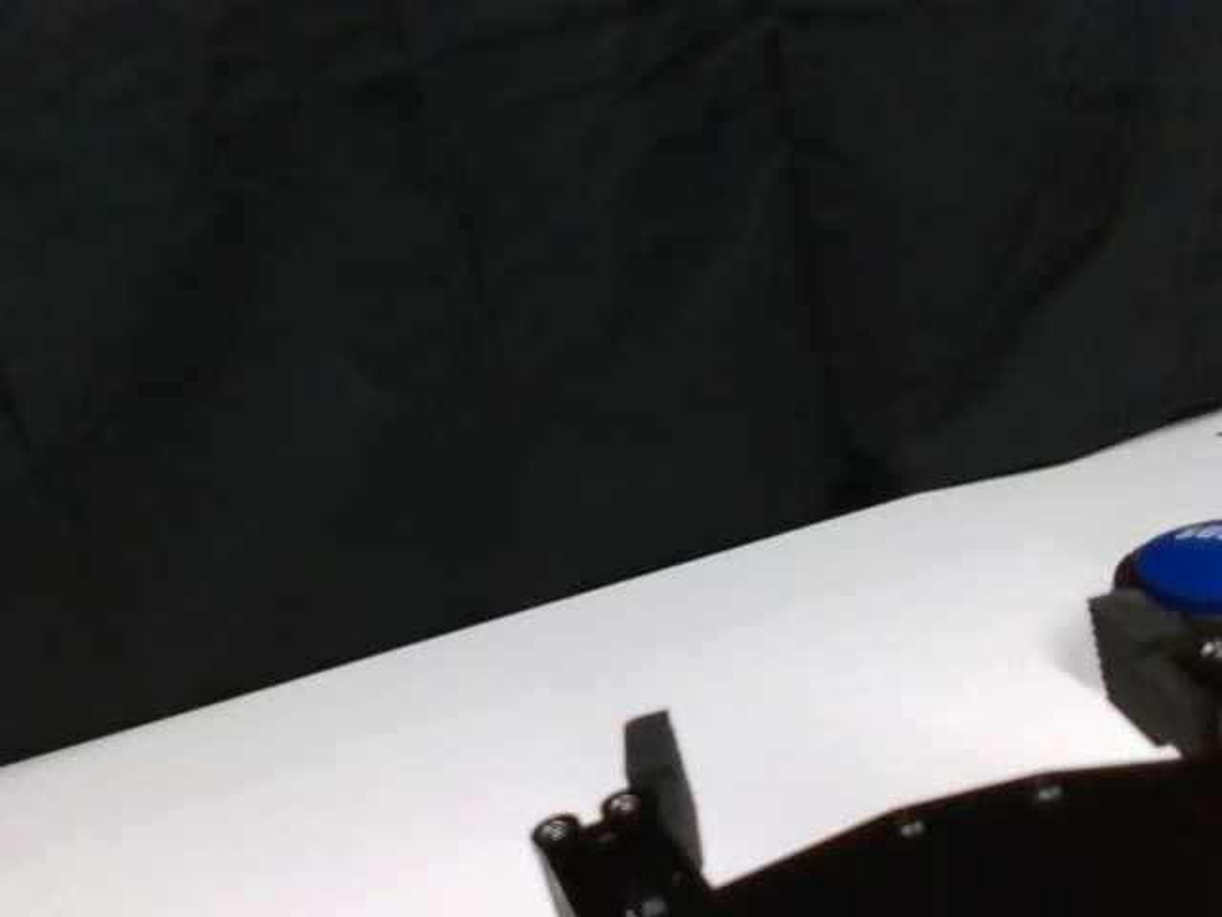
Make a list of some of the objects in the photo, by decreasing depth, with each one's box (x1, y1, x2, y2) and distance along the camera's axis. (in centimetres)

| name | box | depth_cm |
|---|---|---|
| black cloth | [0, 0, 1222, 760] | 51.7 |
| blue lidded jar | [1115, 520, 1222, 630] | 37.8 |

